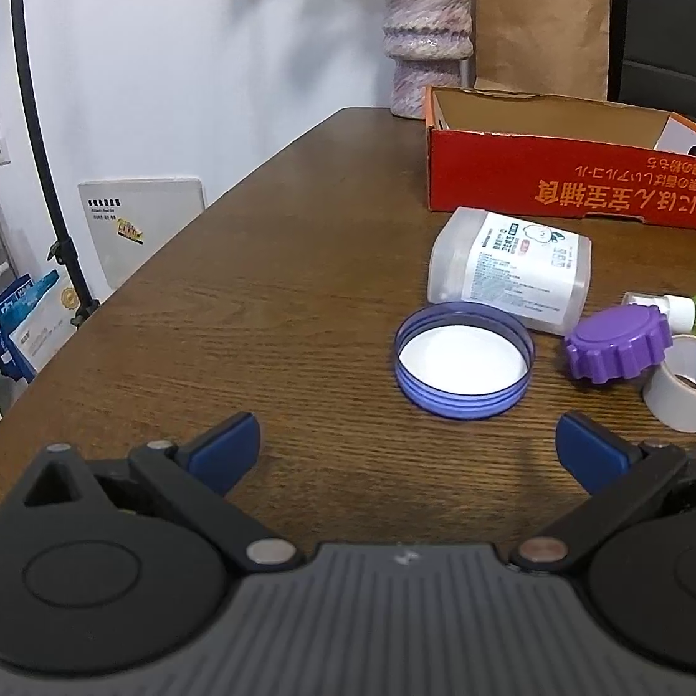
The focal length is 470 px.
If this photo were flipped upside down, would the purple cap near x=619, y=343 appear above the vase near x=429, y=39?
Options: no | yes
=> yes
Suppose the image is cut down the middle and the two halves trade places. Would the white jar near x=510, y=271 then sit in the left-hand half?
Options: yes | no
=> yes
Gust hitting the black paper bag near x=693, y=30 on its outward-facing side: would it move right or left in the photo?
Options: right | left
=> left
